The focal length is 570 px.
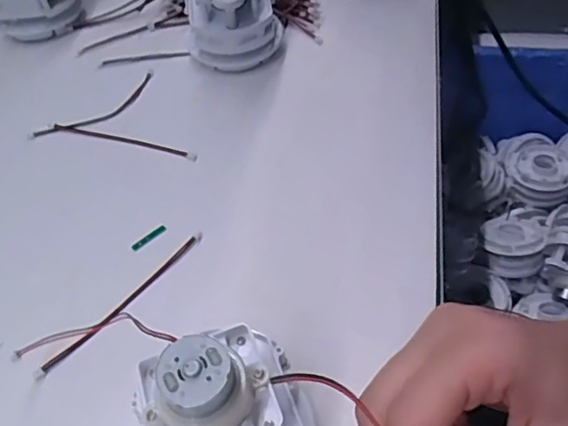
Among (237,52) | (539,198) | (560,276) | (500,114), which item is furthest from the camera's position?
(500,114)

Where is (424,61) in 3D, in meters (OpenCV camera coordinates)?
(0.099, -0.106, 0.399)

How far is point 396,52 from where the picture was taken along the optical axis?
1.351 feet

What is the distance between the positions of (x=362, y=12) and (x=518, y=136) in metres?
0.385

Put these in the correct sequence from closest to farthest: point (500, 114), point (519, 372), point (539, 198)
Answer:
point (519, 372)
point (539, 198)
point (500, 114)

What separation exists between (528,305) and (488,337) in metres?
0.429

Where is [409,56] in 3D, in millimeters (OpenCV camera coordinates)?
(90, -112, 407)

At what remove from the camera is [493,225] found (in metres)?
0.617

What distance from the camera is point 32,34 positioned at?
447 millimetres

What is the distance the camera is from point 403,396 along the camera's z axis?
18.1 cm

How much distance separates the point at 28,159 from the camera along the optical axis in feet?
1.214

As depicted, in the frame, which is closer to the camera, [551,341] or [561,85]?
[551,341]

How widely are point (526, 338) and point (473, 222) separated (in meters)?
0.540

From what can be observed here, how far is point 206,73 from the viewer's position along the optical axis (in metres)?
0.404

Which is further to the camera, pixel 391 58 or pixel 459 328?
pixel 391 58

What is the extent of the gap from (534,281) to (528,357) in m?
0.459

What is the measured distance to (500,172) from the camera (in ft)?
2.286

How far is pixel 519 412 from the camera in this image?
180mm

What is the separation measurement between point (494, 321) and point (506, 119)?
0.615 meters

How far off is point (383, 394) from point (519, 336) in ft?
0.156

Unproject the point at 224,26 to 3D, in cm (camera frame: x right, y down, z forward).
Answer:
(-4.0, -12.6, 38.2)

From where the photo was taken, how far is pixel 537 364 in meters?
0.170

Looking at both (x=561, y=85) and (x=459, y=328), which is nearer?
(x=459, y=328)
